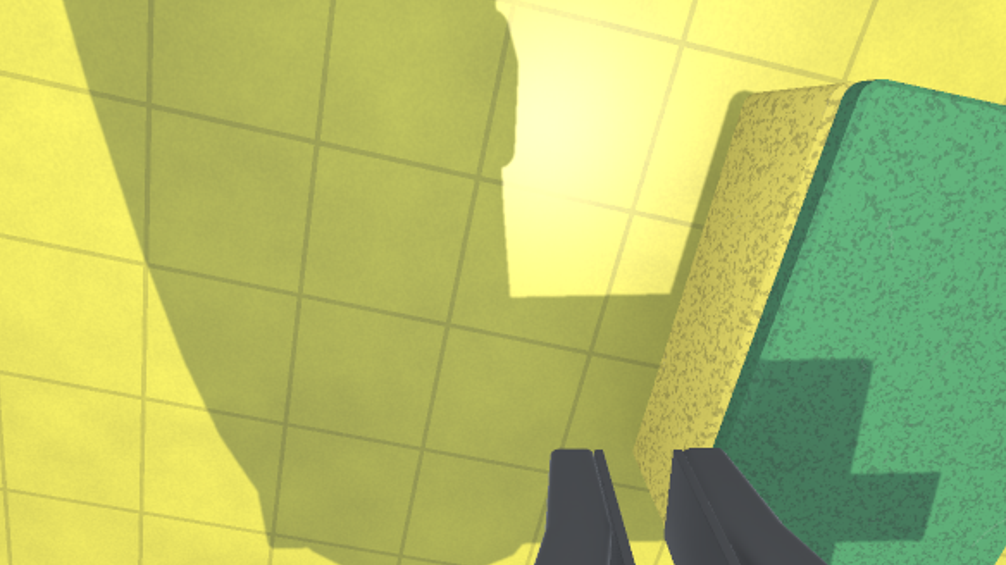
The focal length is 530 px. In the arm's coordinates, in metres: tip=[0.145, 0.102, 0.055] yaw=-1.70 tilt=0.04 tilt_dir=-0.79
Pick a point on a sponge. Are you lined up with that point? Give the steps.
Sponge: at (870, 331)
Spot straight below the gripper: (585, 368)
Gap right in the image ≈ 0.040 m
Gap up in the image ≈ 0.025 m
Image right, in the arm's axes = (cos(yaw), sin(yaw)) = (cos(-1.70), sin(-1.70)) = (-0.129, -0.992)
Image up, in the arm's axes = (-sin(yaw), cos(yaw)) = (0.992, -0.129)
Move = gap right × image right + gap up × image up = 0.040 × (-0.129, -0.992) + 0.025 × (0.992, -0.129) = (0.020, -0.043) m
Goal = tip + move = (0.145, 0.102) + (0.020, -0.043) = (0.165, 0.059) m
Distance to move = √(0.020² + (-0.043)²) = 0.047 m
Lined up (within 0.02 m)? 0.047 ≥ 0.02, so no
